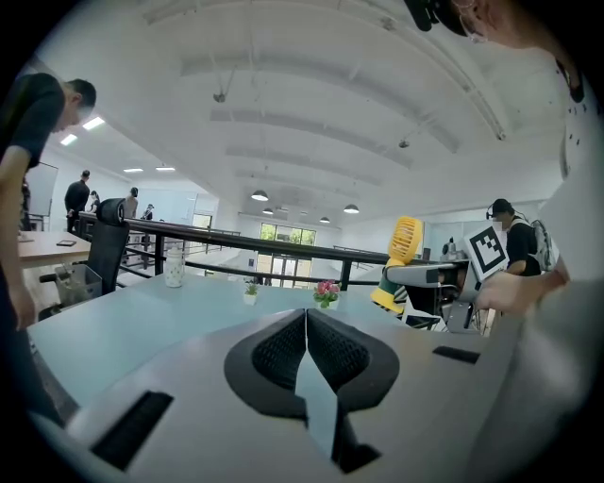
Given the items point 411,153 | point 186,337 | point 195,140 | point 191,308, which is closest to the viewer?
point 186,337

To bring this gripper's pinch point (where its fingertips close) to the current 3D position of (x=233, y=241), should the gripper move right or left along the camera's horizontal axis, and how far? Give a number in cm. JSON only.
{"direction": "left", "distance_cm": 44.4}

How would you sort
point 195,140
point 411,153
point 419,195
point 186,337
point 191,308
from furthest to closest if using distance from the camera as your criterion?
point 419,195
point 411,153
point 195,140
point 191,308
point 186,337

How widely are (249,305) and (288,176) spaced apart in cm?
504.0

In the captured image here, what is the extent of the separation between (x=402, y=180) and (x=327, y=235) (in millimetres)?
3844

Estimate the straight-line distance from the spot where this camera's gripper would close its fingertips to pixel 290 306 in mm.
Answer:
543

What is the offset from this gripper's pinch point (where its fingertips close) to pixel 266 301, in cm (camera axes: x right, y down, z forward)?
(-16.8, 22.0, 49.0)

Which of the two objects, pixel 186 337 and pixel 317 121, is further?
pixel 317 121

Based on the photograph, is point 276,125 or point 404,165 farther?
point 404,165

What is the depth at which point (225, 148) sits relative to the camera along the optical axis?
11.614 ft

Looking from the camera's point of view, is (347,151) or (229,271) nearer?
(229,271)

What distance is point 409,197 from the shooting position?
4182 mm

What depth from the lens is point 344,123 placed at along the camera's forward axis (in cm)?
251.2

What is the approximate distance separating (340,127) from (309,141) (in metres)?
0.87

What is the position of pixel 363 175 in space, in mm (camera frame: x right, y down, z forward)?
(2020, -2129, 4256)

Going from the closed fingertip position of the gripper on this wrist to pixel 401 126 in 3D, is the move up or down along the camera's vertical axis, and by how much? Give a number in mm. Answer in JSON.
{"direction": "up", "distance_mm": 2401}

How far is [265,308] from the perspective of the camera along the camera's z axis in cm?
53.5

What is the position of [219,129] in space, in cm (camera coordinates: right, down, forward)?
(-206.9, -277.1, 273.2)

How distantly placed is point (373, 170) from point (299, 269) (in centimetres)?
531.1

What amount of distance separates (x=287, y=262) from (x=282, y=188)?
359.7 cm

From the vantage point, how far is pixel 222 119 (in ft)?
7.77

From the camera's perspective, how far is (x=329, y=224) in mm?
6648

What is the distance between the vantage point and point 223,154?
3521mm

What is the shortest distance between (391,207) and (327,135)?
3629mm

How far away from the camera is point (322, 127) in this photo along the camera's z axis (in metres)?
2.76

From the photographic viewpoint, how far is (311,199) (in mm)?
5938

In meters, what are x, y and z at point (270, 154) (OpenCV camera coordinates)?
(-0.955, -2.582, 3.835)
